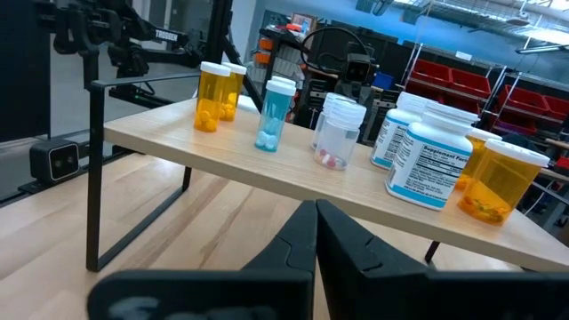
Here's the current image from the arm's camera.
(1) Which of the white-capped bottle near (436, 148) or the small orange bottle near (214, 76) does not have the other one to its left, from the camera's view?
a. the white-capped bottle
b. the small orange bottle
Solution: b
(2) A tool is carried from the white round cap near (516, 152) straight over to the small orange bottle near (214, 76). Does it head left or right in the picture?
a. right
b. left
Solution: b
(3) Should a centred tool travel away from or towards the right side of the frame to grab the white round cap near (516, 152)?
a. towards
b. away from
Solution: a
